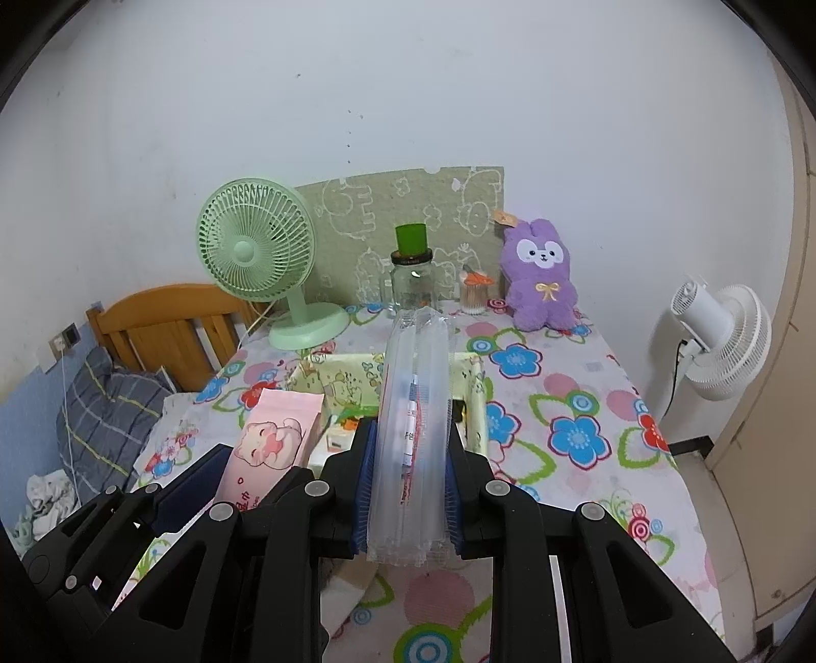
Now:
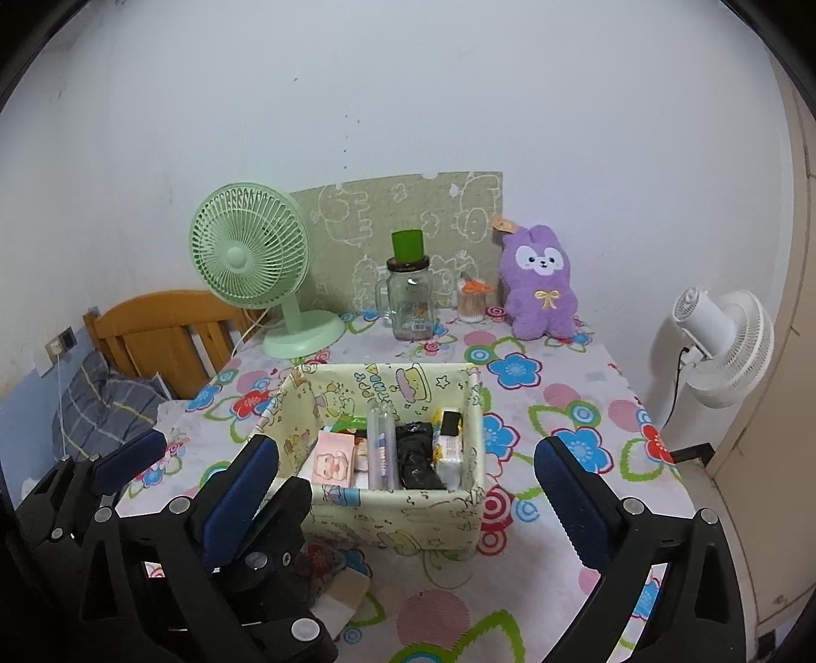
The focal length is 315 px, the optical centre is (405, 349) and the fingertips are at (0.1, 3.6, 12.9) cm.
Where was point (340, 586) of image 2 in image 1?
[350, 569]
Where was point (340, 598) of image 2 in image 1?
[350, 580]
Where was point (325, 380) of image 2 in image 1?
[333, 369]
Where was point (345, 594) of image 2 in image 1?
[354, 576]
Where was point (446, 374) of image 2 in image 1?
[450, 363]
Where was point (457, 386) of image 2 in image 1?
[460, 375]
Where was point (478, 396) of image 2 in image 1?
[481, 384]
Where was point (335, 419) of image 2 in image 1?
[342, 408]
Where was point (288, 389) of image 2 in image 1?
[298, 379]
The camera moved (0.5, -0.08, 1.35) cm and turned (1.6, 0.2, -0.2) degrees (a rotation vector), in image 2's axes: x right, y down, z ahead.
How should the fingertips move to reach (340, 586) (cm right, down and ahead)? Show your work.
In image 1: (350, 569)
Lens distortion: too large to triangulate
Depth by eye: about 19.9 cm
Right of the camera: about -5.3 cm
Down from the camera: about 19.4 cm
Offset = (right, down, depth) - fingertips = (-5.3, 19.4, 19.9) - (0.1, 3.6, 12.9) = (-5.4, 15.8, 7.0) cm
If I closed now, would that point be between the fingertips? no
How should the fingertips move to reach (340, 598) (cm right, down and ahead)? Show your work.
In image 1: (350, 580)
Lens distortion: too large to triangulate
Depth by eye: about 18.9 cm
Right of the camera: about -5.2 cm
Down from the camera: about 19.8 cm
Offset = (right, down, depth) - fingertips = (-5.2, 19.8, 18.9) - (0.1, 3.6, 12.9) = (-5.3, 16.2, 6.0) cm
If I closed now, would that point be between the fingertips? no
